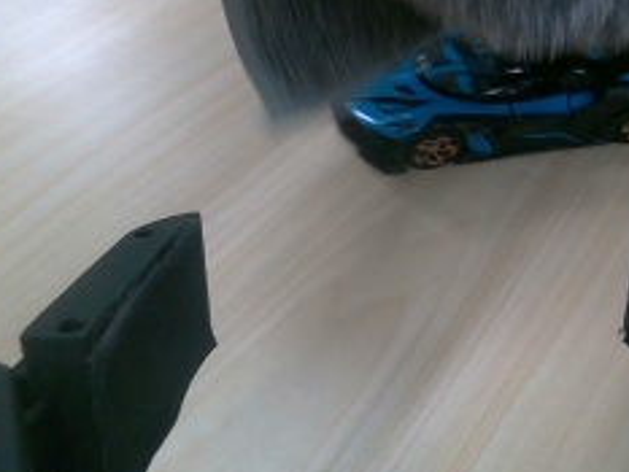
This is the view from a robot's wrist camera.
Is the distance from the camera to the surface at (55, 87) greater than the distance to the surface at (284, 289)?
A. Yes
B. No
A
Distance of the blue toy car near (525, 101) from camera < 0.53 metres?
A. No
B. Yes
B
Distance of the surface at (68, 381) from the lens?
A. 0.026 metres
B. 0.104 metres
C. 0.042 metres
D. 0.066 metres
D
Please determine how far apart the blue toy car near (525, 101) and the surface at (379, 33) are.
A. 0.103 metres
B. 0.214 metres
A
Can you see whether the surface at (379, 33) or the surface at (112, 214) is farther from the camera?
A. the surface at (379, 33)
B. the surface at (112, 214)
B
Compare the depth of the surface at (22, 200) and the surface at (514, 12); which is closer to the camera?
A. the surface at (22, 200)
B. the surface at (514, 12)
B
